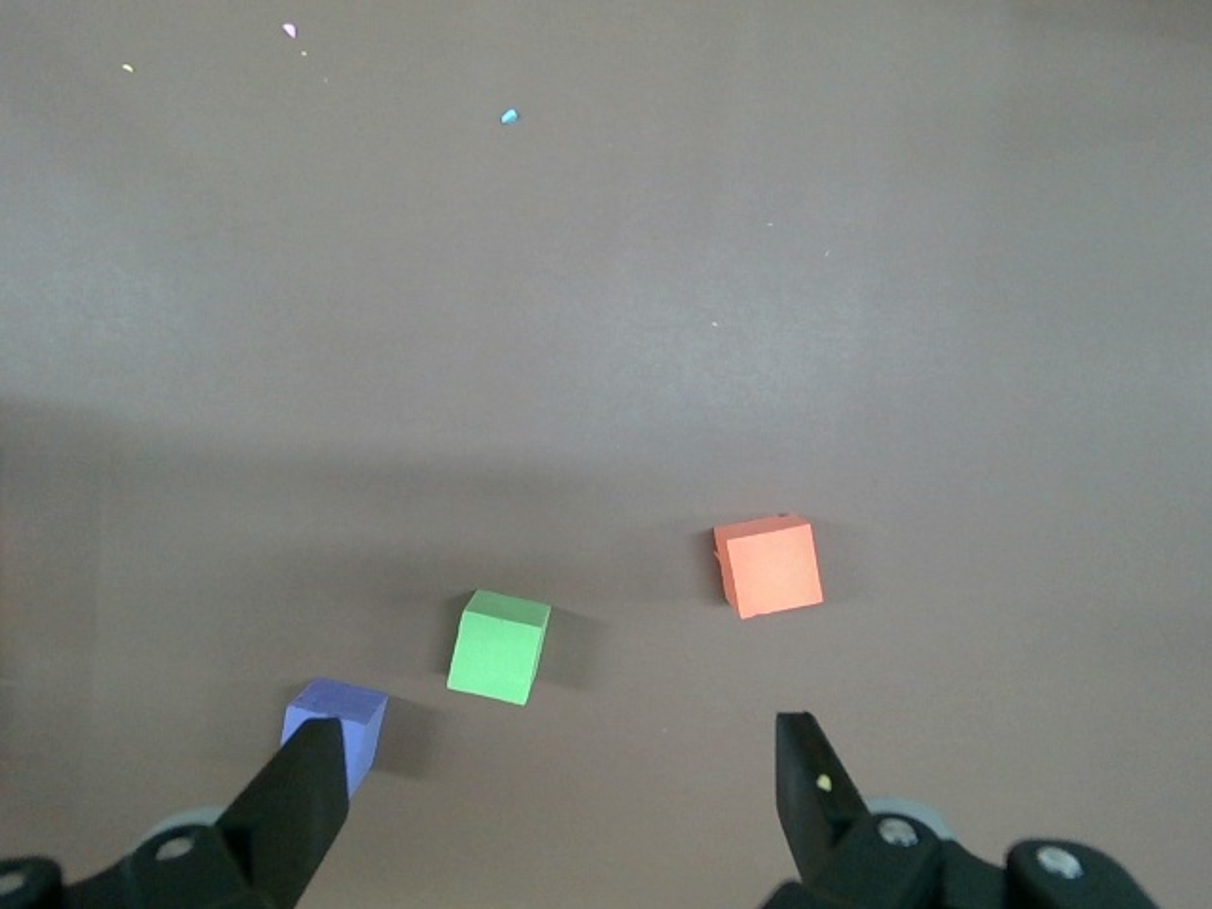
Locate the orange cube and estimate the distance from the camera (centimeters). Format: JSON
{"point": [769, 569], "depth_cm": 52.1}
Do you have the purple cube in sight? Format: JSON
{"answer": true}
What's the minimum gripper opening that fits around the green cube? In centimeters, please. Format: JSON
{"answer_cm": 6.1}
